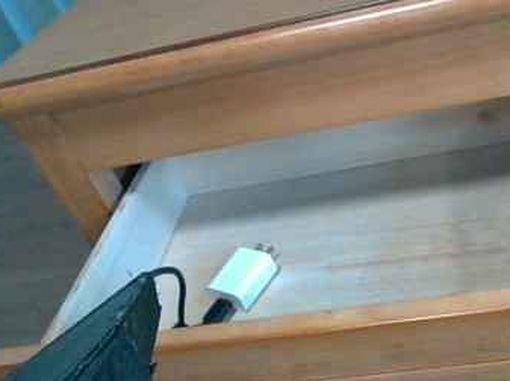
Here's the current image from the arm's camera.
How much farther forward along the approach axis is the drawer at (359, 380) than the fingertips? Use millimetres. The drawer at (359, 380): 139 millimetres.
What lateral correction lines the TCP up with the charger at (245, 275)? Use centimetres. Something like 8.7 centimetres to the left.
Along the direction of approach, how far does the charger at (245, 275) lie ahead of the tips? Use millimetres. That'd be 287 millimetres.
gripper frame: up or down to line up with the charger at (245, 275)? It's down.
